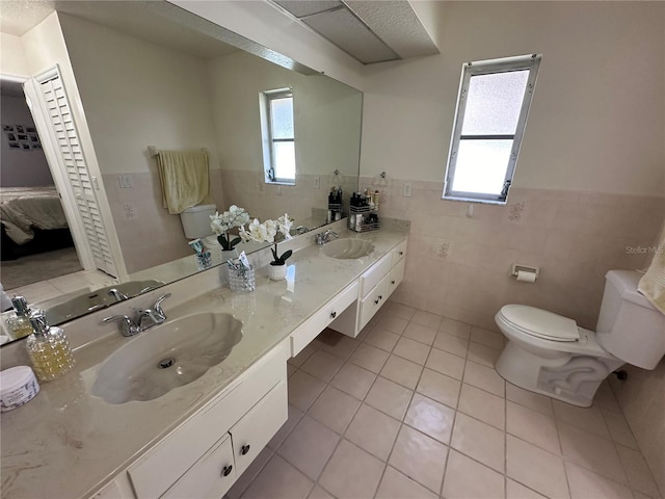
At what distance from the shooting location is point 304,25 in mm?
1438

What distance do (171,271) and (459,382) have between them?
5.95 ft

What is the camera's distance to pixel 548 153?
171cm

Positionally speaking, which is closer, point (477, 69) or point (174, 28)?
point (174, 28)

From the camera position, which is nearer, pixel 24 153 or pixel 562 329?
pixel 24 153

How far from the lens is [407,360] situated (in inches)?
75.8

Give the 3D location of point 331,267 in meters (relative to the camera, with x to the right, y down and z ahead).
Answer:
(0.00, 0.11, 1.60)

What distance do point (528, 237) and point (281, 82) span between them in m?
1.94

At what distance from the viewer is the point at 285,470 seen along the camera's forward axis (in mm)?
1250

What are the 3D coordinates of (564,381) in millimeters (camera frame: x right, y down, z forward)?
(1421, 804, 1632)

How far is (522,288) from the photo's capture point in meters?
2.04

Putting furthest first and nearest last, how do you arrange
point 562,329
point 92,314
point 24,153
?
point 562,329 > point 92,314 > point 24,153

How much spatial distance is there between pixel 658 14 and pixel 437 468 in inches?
98.6

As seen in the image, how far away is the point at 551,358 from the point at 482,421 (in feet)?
1.90

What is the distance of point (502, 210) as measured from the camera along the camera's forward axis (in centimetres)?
193

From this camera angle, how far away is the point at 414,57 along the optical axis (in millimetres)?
1927

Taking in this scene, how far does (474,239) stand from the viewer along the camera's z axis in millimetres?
2080

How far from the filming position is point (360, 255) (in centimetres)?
206

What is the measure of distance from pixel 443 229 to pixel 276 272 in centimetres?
145

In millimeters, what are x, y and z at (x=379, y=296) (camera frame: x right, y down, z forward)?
(347, 347, 1955)

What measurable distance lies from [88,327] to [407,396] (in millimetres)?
1613

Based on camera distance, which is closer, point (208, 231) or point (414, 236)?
point (208, 231)

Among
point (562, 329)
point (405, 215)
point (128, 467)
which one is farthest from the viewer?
point (405, 215)
